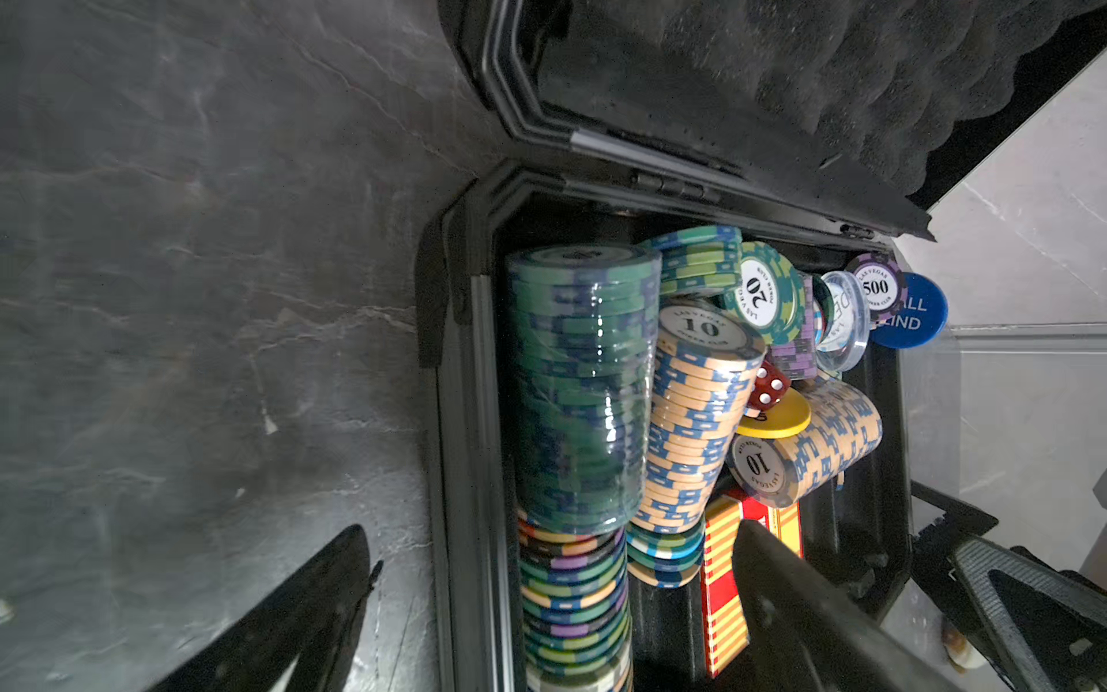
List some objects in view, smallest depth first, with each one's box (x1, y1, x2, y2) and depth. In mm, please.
1. green poker chip: [507, 243, 661, 285]; 82 mm
2. blue poker chip stack: [507, 244, 661, 536]; 83 mm
3. green poker chip: [511, 276, 658, 304]; 86 mm
4. green poker chip: [514, 294, 657, 317]; 86 mm
5. green poker chip: [511, 305, 659, 334]; 89 mm
6. green poker chip: [521, 562, 623, 599]; 107 mm
7. green poker chip: [523, 608, 630, 664]; 108 mm
8. green poker chip stack: [640, 225, 741, 297]; 118 mm
9. green poker chip: [638, 225, 741, 251]; 119 mm
10. green poker chip: [660, 273, 741, 296]; 120 mm
11. green poker chip: [662, 243, 741, 277]; 120 mm
12. green poker chip: [626, 518, 705, 550]; 135 mm
13. green poker chip: [722, 242, 804, 345]; 157 mm
14. red die: [748, 362, 791, 411]; 168 mm
15. yellow plastic disc: [736, 389, 811, 439]; 172 mm
16. purple poker chip: [846, 253, 908, 325]; 235 mm
17. blue plastic disc: [871, 273, 948, 349]; 245 mm

